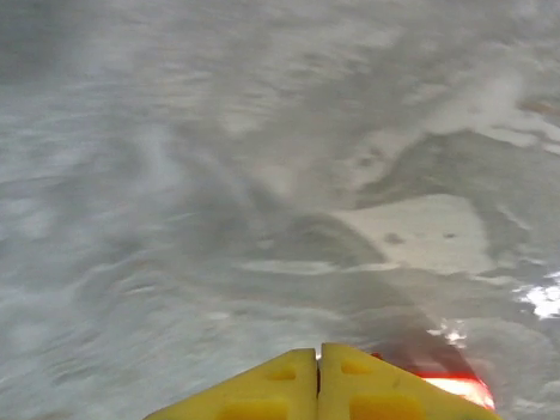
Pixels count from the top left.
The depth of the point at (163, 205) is 13 cm.
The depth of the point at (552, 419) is 11 cm.
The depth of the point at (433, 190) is 11 cm.
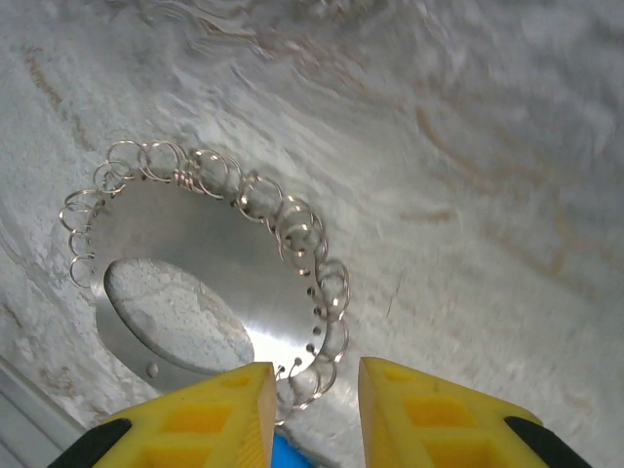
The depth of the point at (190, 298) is 21 cm.
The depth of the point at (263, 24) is 21 cm.
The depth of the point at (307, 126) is 19 cm.
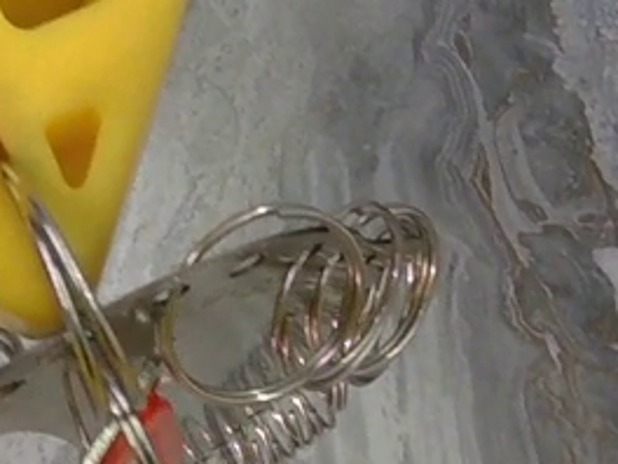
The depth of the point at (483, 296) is 29 cm.
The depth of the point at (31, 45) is 7 cm.
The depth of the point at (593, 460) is 28 cm.
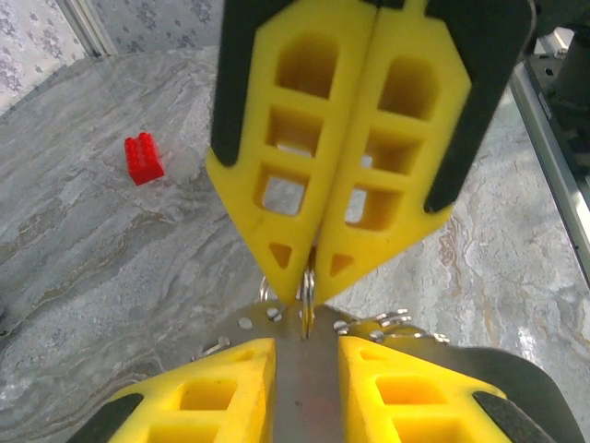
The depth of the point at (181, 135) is 44 cm.
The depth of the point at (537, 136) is 34 cm.
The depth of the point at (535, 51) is 43 cm.
